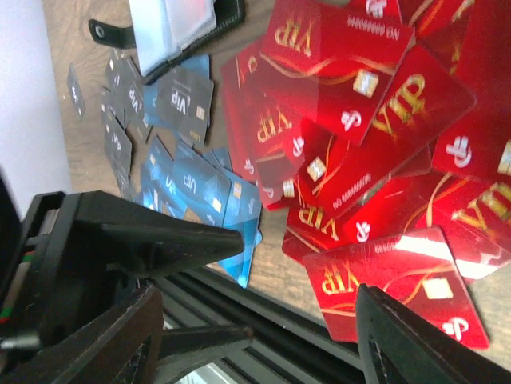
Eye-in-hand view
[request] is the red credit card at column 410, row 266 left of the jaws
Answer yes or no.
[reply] no
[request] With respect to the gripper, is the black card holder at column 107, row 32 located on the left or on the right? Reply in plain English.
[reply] Aligning the TCP with the black card holder requires a shift to the left.
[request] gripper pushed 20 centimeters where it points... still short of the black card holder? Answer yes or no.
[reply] yes
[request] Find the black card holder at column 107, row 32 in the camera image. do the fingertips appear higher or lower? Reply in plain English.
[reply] In the camera image, the fingertips appear lower than the black card holder at column 107, row 32.
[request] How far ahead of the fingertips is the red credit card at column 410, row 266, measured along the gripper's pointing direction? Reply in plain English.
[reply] The along-axis distance from the fingertips to the red credit card at column 410, row 266 works out to 4.7 centimeters.
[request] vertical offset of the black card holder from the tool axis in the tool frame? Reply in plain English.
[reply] In the wrist view, the vertical jog that puts the tool tip in line with the black card holder is 8.5 centimeters up.
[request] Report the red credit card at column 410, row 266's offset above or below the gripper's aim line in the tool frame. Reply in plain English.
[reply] For the arm to point straight at the red credit card at column 410, row 266, its up/down shift in the gripper's frame is 2.2 centimeters down.
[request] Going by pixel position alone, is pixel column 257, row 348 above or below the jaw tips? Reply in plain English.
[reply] In the frame, pixel column 257, row 348 is below the jaw tips.
